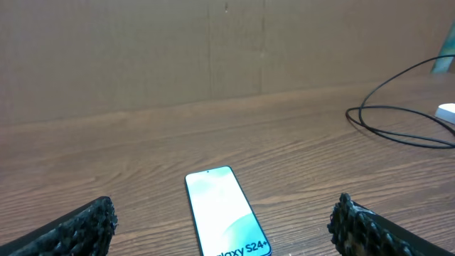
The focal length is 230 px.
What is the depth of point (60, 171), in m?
0.383
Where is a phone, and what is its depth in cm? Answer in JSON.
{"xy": [231, 235], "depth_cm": 26.6}
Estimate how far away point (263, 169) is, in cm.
38.0
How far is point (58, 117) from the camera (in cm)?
53.7
